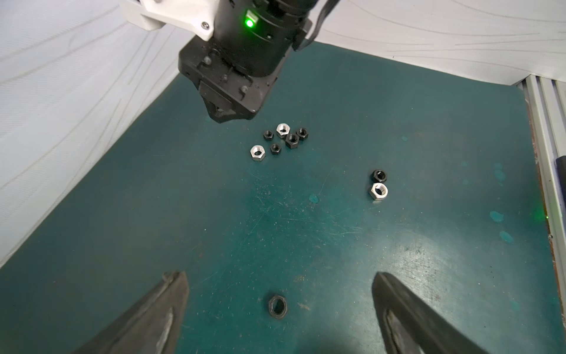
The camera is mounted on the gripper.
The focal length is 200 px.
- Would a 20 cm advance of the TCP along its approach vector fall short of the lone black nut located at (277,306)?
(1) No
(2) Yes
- (1) No
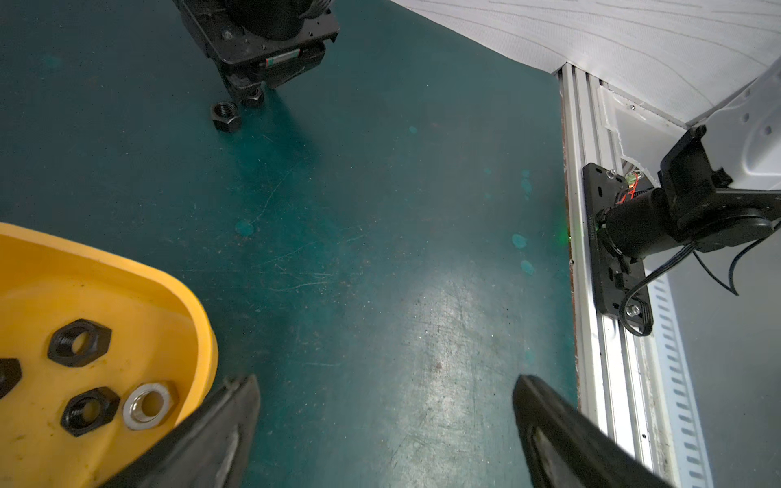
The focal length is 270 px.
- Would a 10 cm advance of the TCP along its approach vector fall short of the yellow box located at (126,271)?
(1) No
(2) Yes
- (1) No
